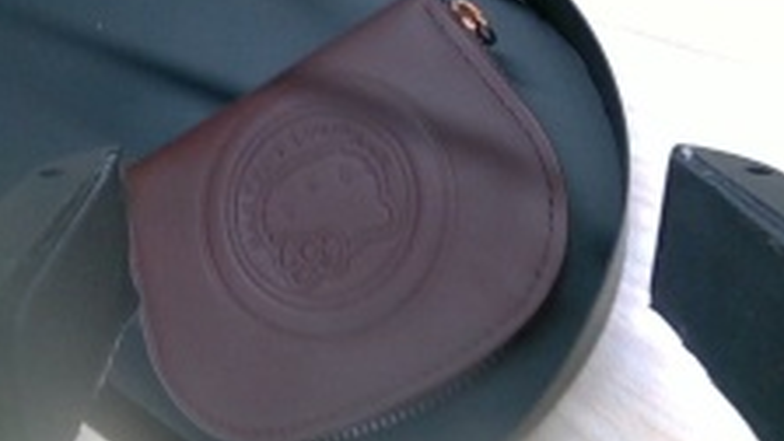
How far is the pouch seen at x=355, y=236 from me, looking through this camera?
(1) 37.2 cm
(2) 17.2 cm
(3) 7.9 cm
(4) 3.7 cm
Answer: 2
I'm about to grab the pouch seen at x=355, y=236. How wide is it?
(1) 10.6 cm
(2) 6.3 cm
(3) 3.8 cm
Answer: 1
